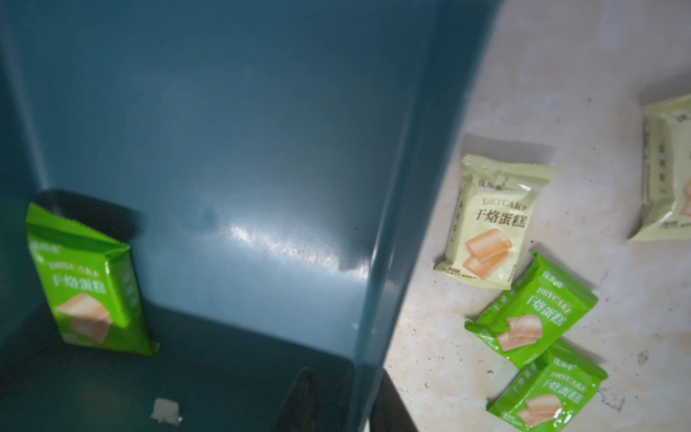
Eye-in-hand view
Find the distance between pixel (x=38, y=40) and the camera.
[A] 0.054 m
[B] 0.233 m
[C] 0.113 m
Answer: C
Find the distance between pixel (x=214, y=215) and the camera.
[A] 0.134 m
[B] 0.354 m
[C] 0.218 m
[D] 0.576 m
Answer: A
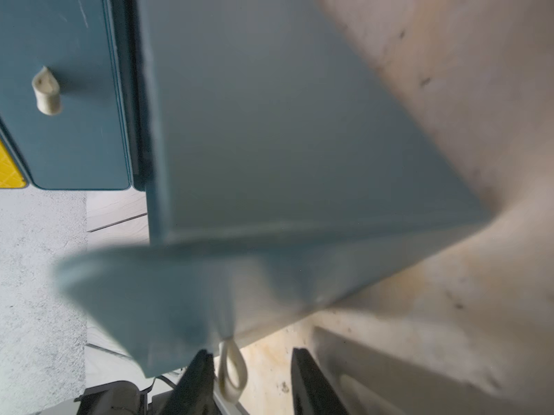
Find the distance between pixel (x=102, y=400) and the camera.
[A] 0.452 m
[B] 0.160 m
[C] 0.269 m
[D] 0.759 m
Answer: C
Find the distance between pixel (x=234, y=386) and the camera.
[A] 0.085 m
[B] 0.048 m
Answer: A
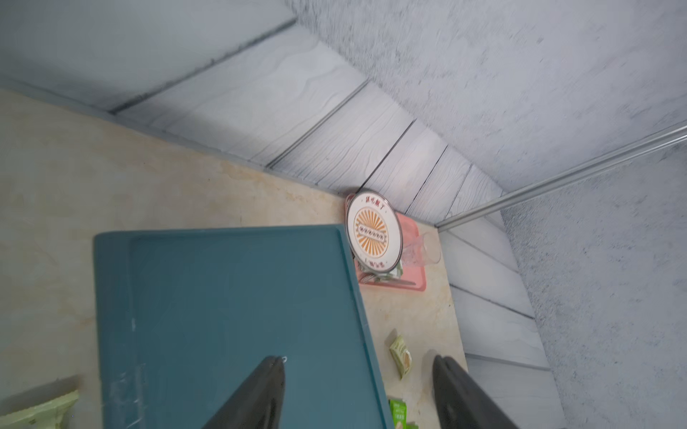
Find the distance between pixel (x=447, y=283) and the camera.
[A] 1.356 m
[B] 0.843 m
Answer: B
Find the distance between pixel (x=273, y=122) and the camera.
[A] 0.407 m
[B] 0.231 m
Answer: A
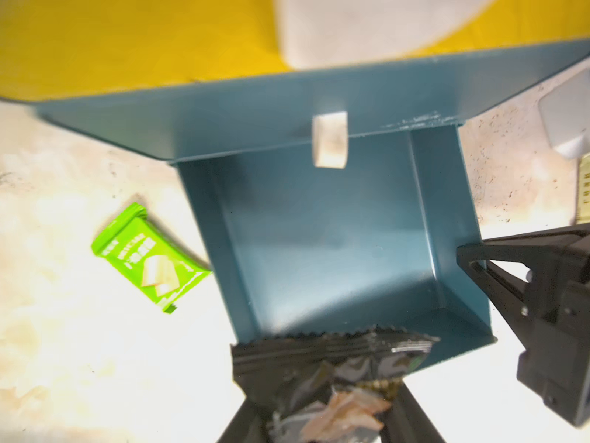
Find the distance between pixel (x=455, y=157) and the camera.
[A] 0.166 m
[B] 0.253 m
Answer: A
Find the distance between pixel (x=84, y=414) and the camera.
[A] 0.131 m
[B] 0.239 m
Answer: B
